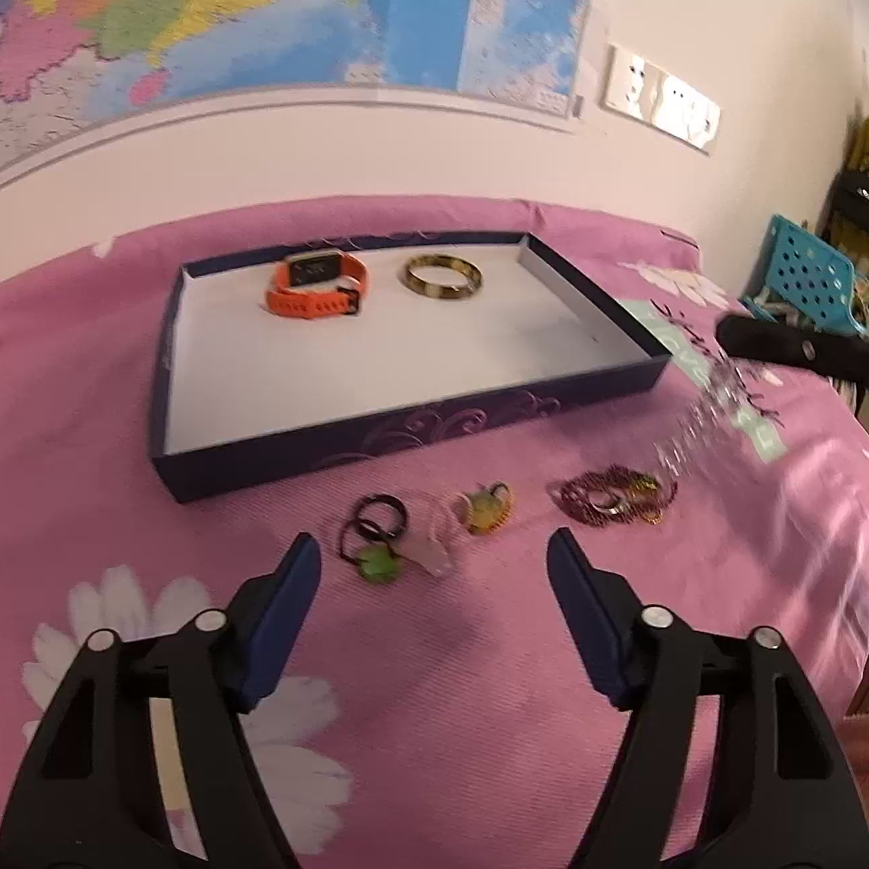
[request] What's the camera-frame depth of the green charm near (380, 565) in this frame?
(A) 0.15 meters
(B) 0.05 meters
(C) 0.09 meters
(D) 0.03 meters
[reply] A
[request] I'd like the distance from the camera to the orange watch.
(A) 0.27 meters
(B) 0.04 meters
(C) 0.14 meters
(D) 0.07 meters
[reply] A
